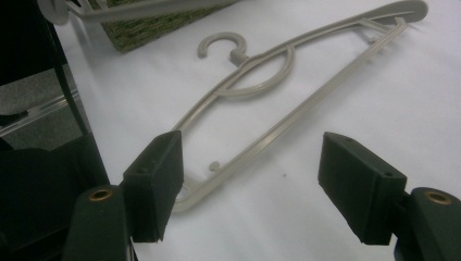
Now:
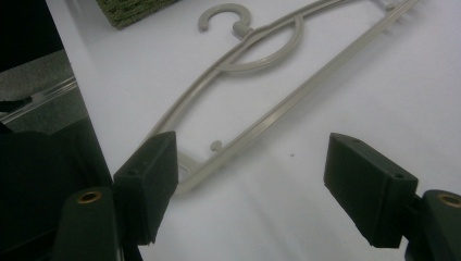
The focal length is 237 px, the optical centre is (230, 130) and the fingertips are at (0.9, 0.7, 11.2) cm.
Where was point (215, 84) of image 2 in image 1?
[213, 107]
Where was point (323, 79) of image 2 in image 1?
[313, 105]
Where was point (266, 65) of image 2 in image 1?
[262, 91]
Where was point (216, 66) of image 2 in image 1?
[215, 91]
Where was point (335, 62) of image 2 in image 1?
[323, 90]
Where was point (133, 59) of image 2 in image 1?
[136, 82]
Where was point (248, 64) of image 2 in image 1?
[245, 89]
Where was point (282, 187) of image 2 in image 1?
[275, 205]
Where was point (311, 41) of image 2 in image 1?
[302, 69]
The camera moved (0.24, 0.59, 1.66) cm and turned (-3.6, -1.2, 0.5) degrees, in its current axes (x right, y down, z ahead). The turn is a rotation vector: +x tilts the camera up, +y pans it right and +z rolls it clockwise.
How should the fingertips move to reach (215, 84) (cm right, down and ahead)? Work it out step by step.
Match in image 1: (213, 107)
Lens distortion: small
Corrected for the turn = (213, 107) rotated by (3.6, 1.2, -0.5) degrees = (218, 92)
Shift in y = 92 − 84 = 8 px, too small to triangulate
Estimated depth ≈ 24.6 cm
Right of the camera = (x − centre x) × depth / focal length = (215 − 230) × 24.6 / 237 = -1.6 cm
Down from the camera = (y − centre y) × depth / focal length = (84 − 130) × 24.6 / 237 = -4.8 cm
Offset = (right, down, depth) − fingertips = (-1.6, -4.8, 24.6) − (0.9, 0.7, 11.2) = (-2.5, -5.5, 13.4) cm
Would the fingertips close on that exact spot? no
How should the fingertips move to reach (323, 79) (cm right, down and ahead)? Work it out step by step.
Match in image 1: (313, 105)
Lens distortion: small, but the parallax is too slight for a reliable depth
Estimated depth ≈ 20.8 cm
Right of the camera = (x − centre x) × depth / focal length = (323 − 230) × 20.8 / 237 = 8.2 cm
Down from the camera = (y − centre y) × depth / focal length = (79 − 130) × 20.8 / 237 = -4.5 cm
Offset = (right, down, depth) − fingertips = (8.2, -4.5, 20.8) − (0.9, 0.7, 11.2) = (7.3, -5.2, 9.6) cm
Would the fingertips close on that exact spot? no
